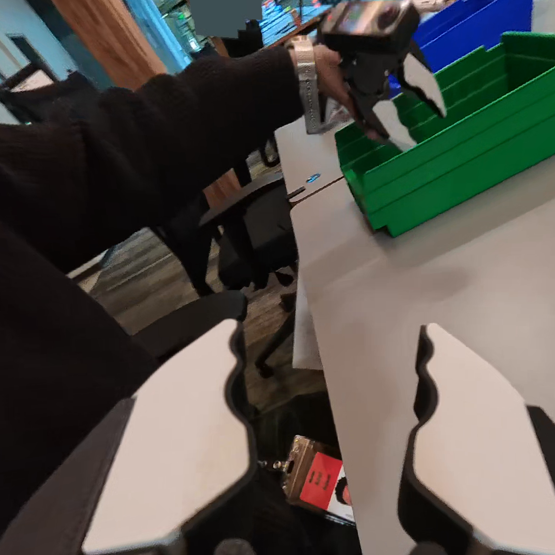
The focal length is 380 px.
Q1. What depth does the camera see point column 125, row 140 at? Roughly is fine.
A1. 0.48 meters

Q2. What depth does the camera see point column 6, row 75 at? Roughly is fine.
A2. 4.71 meters

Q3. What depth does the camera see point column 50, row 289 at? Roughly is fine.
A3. 0.35 meters

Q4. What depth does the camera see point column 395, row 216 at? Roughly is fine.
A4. 0.50 meters

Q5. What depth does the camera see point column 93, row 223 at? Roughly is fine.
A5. 0.47 meters

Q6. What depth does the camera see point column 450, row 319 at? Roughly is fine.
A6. 0.35 meters

